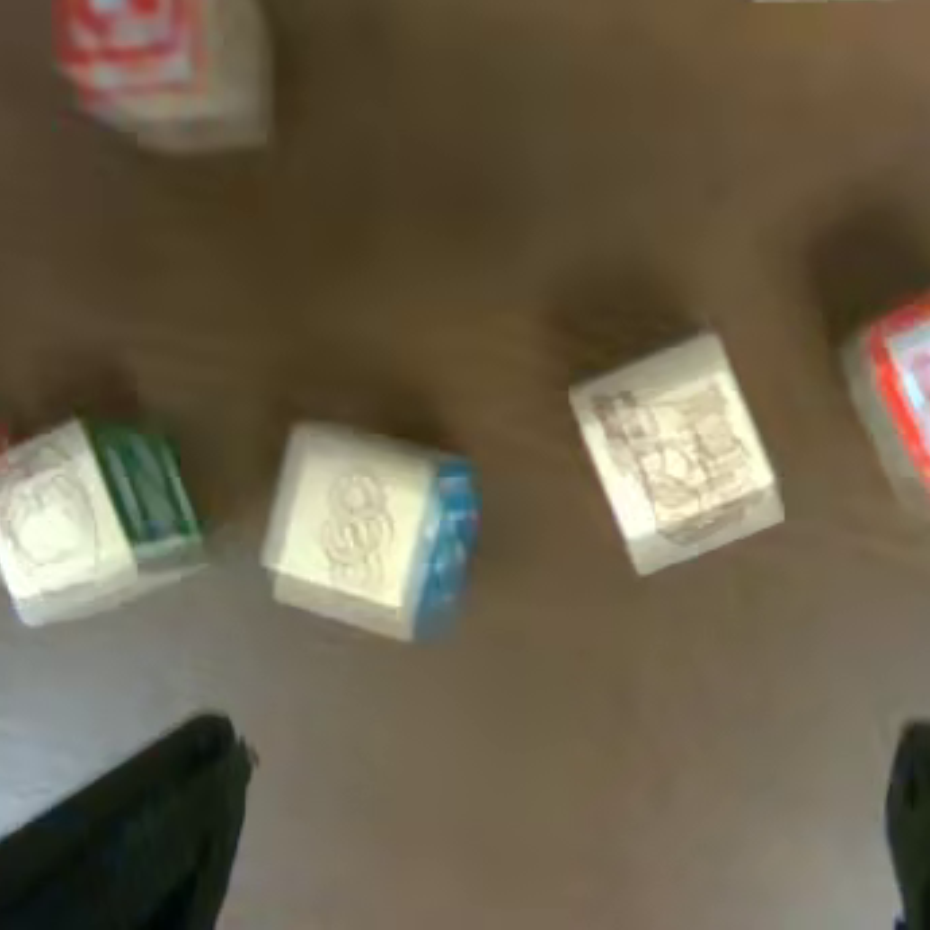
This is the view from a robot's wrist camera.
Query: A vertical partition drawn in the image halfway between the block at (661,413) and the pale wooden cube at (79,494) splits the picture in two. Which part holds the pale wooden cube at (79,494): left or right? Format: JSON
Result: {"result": "left"}
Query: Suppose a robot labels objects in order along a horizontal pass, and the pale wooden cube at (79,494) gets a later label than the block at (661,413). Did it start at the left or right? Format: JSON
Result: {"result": "right"}
